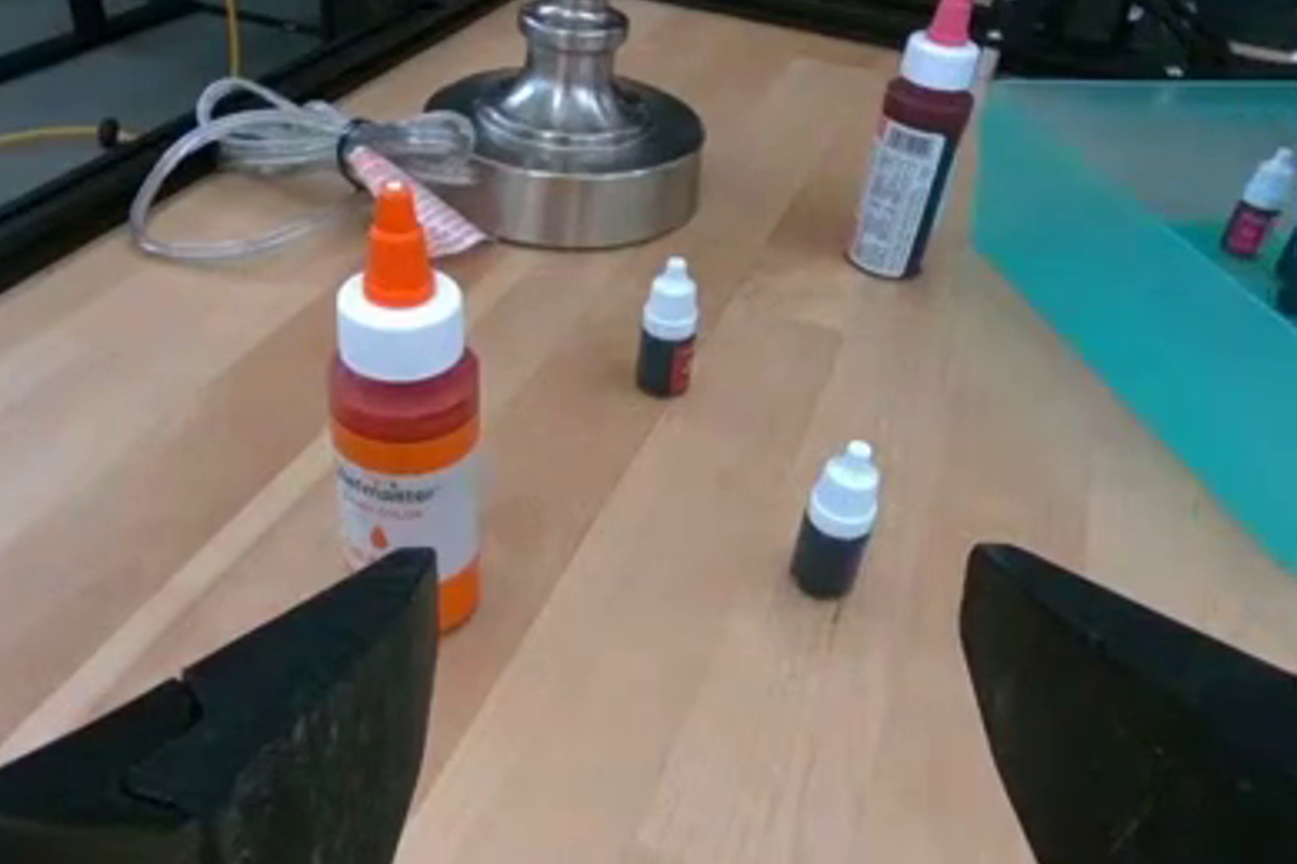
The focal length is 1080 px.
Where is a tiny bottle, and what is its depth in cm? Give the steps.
Position in the image: (675, 295)
Endpoints: (660, 396), (678, 257)
Size in the image = √((678 − 660)² + (396 − 257)²) = 140 px
True size ≈ 4.9 cm
Depth = focal length × true size / size in the image = 1080 × 4.9 / 140 = 37.8 cm
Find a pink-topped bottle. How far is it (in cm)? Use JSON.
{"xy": [931, 88], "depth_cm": 40.6}
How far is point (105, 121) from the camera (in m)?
2.59
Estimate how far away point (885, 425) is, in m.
0.38
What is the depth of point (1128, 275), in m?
0.39
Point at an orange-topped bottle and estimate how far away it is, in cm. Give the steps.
Position in the image: (408, 365)
Endpoints: (331, 406), (478, 406)
Size in the image = 478 − 331 = 147 px
True size ≈ 3.3 cm
Depth = focal length × true size / size in the image = 1080 × 3.3 / 147 = 24.2 cm
